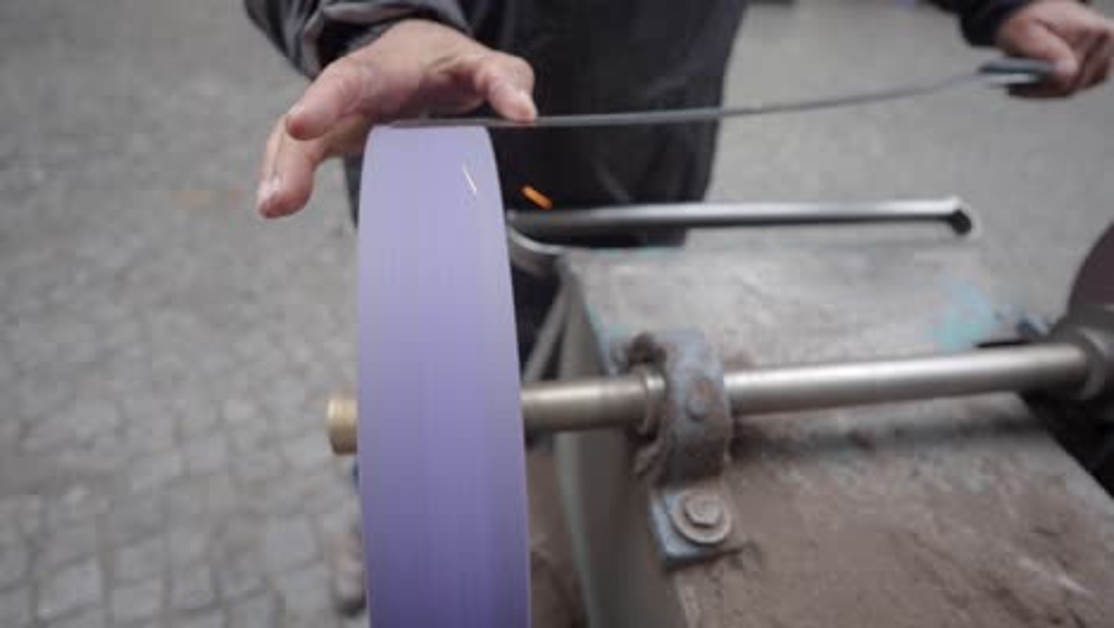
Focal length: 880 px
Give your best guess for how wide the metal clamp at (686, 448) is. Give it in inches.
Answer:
I'd put it at 2.1 inches.
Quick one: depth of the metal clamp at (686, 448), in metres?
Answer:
About 0.487 metres from the camera.
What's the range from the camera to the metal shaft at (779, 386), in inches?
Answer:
19.9 inches or so.
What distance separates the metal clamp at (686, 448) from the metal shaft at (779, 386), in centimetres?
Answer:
It's about 6.8 centimetres.
